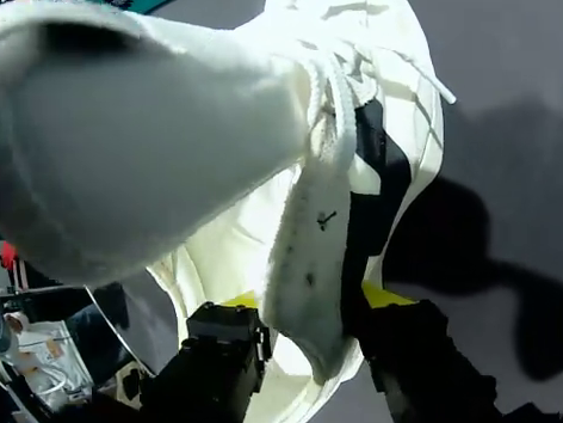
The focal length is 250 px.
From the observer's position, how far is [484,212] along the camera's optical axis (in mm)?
114

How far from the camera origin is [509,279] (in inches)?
4.14

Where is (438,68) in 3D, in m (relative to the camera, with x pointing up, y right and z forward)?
(0.092, 0.100, 0.121)

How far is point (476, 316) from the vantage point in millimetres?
116

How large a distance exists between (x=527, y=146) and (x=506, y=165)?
0.073ft

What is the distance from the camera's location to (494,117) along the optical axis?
106mm

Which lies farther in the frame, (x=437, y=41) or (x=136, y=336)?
(x=136, y=336)

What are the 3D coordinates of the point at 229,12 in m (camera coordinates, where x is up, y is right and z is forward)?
(0.215, -0.066, 0.212)

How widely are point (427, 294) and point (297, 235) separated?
0.112m

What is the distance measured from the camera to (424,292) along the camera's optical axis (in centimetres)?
13.5

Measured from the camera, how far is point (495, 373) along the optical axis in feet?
0.341

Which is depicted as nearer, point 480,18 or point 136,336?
point 480,18

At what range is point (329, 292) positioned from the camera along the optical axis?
3.28 inches

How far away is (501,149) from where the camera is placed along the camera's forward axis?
0.106m

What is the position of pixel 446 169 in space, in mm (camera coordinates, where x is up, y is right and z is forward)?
(24, 98, 126)

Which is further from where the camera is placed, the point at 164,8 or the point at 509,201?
the point at 164,8

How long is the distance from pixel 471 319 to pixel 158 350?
15.07 inches

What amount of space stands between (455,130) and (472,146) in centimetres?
1.5

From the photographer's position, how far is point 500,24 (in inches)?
3.52

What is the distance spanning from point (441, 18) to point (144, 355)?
564 mm

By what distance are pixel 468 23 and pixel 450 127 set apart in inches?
3.47
